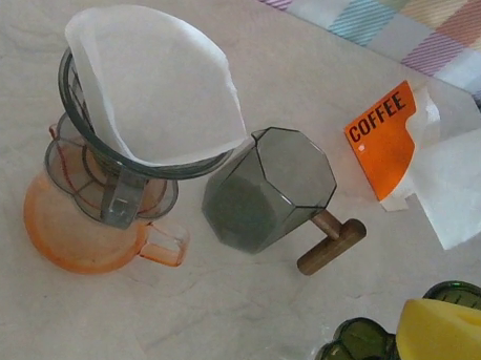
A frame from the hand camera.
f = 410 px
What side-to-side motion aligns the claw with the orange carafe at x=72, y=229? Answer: Roughly 9.4 centimetres left.
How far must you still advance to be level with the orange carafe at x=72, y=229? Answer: I'd say 21.3 centimetres.
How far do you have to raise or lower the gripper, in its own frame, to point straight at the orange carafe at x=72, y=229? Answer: Move the gripper 12.1 centimetres down.
